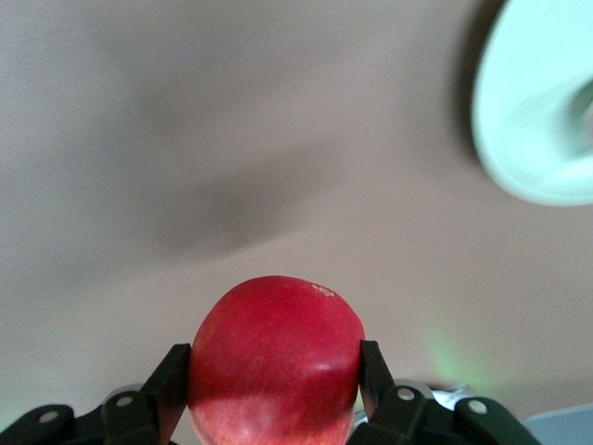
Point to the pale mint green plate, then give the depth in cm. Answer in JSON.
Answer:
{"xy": [537, 111], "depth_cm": 25.7}

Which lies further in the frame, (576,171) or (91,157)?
(576,171)

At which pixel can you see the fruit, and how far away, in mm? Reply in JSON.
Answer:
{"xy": [275, 344], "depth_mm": 124}

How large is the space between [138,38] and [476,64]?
0.713ft

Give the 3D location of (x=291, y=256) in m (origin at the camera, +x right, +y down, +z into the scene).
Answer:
(-0.007, 0.031, 0.343)

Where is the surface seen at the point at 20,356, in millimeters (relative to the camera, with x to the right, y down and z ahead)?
(-330, 157, 422)

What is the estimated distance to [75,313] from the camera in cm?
37.8

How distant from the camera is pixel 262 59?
0.23 meters

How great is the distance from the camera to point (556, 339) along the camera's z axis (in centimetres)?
48.3

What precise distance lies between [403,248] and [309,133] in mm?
155

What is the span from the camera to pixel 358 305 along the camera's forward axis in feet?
1.31

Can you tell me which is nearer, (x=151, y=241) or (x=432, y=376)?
(x=151, y=241)

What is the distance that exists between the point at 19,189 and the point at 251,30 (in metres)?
0.22

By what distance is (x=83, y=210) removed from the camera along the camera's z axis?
29.3 cm

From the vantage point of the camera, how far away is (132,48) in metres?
0.22

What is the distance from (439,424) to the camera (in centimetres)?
10.2

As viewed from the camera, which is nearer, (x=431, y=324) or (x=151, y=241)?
(x=151, y=241)

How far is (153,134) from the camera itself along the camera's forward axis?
0.26 meters

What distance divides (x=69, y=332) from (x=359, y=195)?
0.35m
